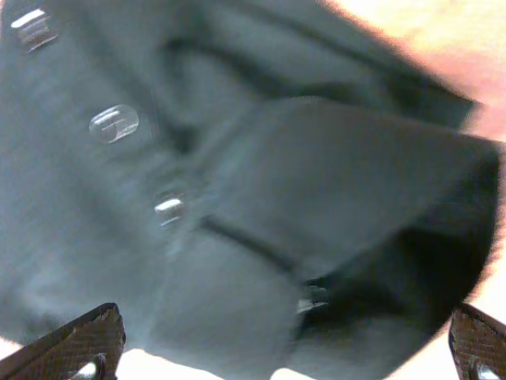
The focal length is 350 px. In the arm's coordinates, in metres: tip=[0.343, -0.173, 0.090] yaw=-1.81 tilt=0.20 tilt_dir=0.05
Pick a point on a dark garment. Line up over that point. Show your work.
Dark garment: at (275, 222)
Going straight down, the gripper lands at: (297, 219)
Gap right in the image: about -0.011 m
Gap up in the image: about -0.003 m
Image right, in the arm's axes = (cos(yaw), sin(yaw)) = (cos(-1.81), sin(-1.81)) = (-0.237, -0.972)
Image up, in the arm's axes = (-sin(yaw), cos(yaw)) = (0.972, -0.237)
Move = gap right * image right + gap up * image up = -0.011 * (-0.237, -0.972) + (-0.003) * (0.972, -0.237) = (0.000, 0.011) m
New position = tip + move = (0.343, -0.173) + (0.000, 0.011) = (0.343, -0.162) m
Distance to move = sqrt(0.000^2 + 0.011^2) = 0.011 m
Lined up already (within 0.02 m)? 0.011 < 0.02, so yes
